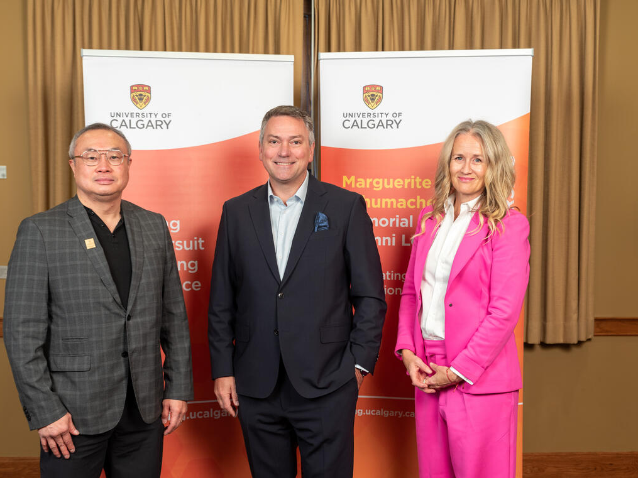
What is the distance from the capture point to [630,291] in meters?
3.52

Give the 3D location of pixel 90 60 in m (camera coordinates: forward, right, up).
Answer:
(2.47, -1.16, 0.91)

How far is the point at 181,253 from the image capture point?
258 cm

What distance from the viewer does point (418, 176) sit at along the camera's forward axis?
8.61 feet

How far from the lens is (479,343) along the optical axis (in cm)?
181

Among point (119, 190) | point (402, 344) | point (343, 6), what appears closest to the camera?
point (119, 190)

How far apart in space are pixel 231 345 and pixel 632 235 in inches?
119

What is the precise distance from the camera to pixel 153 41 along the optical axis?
323cm

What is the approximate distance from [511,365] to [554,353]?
1.84 metres

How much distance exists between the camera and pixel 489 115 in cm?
257

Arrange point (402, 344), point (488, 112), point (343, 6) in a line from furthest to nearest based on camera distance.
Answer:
point (343, 6) → point (488, 112) → point (402, 344)

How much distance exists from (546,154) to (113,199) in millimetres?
2801

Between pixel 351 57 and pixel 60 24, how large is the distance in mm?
2008

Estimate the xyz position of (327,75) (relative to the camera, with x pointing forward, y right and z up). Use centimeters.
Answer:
(259, 4, 86)

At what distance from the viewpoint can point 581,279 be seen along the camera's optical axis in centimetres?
334

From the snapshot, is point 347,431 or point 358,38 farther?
point 358,38

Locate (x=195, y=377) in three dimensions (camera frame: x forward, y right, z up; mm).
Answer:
(2652, -673, -758)

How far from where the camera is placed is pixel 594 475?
11.4 ft

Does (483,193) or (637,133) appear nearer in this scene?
(483,193)

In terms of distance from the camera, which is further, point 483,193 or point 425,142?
point 425,142

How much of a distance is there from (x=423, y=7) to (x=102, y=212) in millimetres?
2590

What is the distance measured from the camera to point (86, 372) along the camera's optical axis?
1608 millimetres

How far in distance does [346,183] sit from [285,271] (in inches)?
36.6
